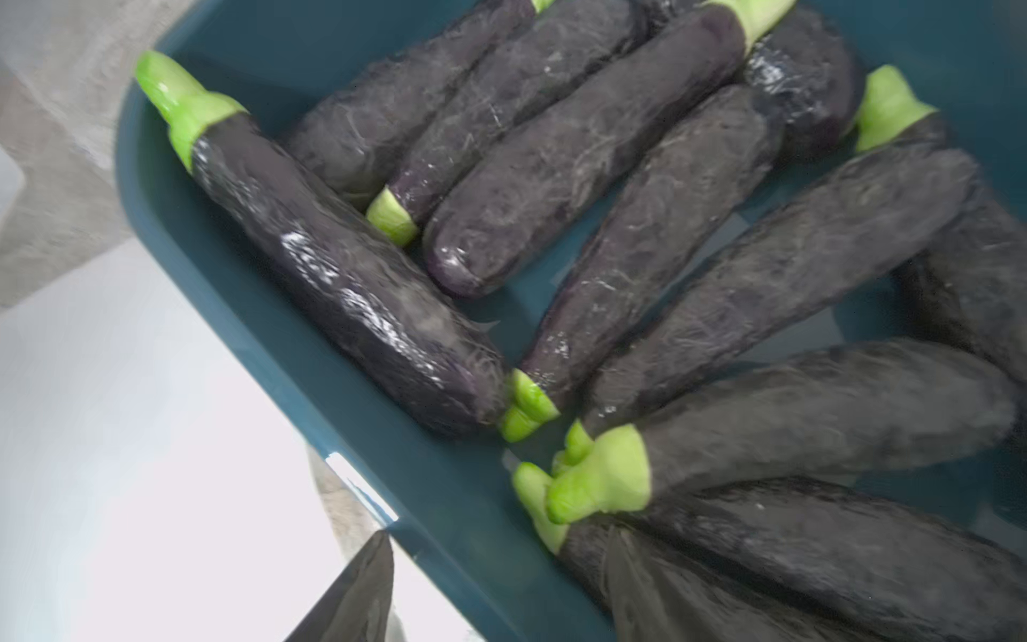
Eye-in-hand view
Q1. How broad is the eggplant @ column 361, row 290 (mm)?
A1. 31 millimeters

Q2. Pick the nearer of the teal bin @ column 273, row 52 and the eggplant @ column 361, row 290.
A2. the eggplant

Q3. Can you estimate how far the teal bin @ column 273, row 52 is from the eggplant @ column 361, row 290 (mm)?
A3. 98 millimeters

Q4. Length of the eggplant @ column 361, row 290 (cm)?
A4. 14.9 centimeters

